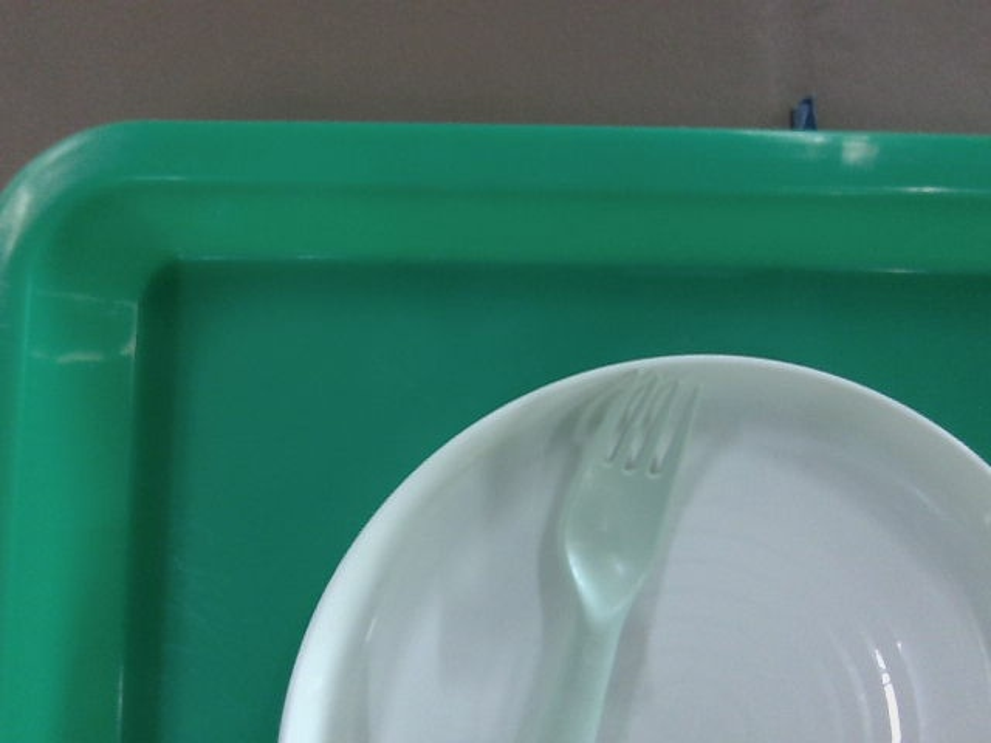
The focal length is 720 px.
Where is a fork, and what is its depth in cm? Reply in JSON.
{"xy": [613, 525], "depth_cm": 17.2}
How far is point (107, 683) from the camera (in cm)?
16.9
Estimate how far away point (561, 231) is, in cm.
16.9
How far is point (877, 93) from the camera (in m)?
0.19
